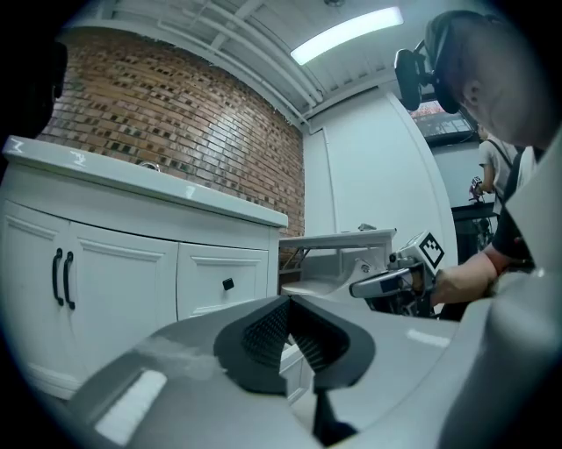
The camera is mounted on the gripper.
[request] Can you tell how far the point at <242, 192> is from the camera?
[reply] 94.1 cm
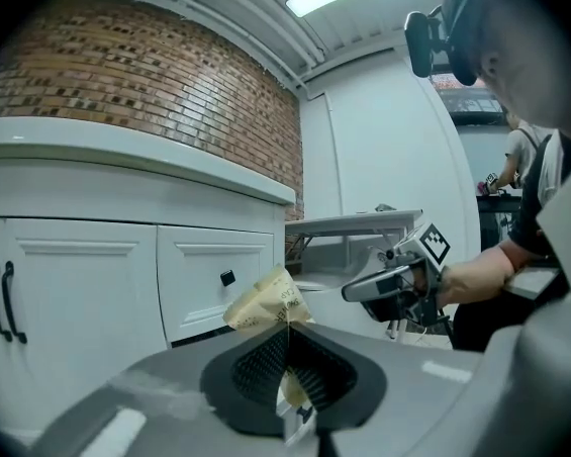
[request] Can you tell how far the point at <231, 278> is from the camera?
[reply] 31.7 cm
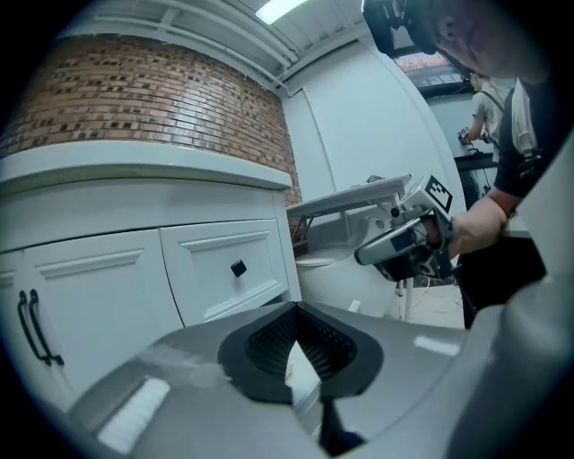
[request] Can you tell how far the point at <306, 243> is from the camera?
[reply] 121.9 cm
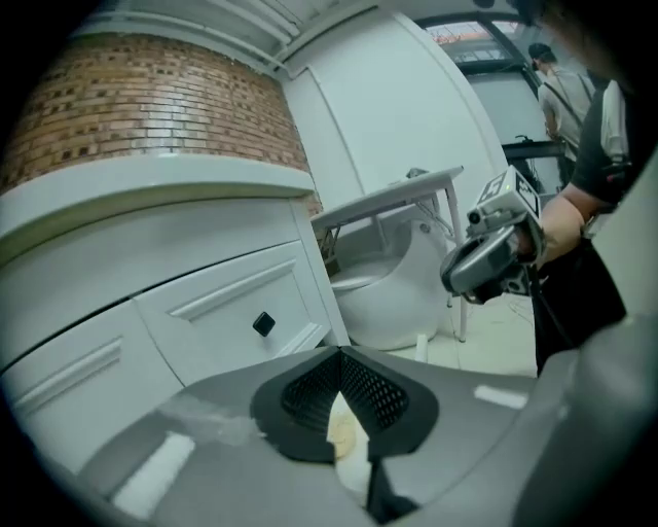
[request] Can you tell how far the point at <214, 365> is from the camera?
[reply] 15.1 cm
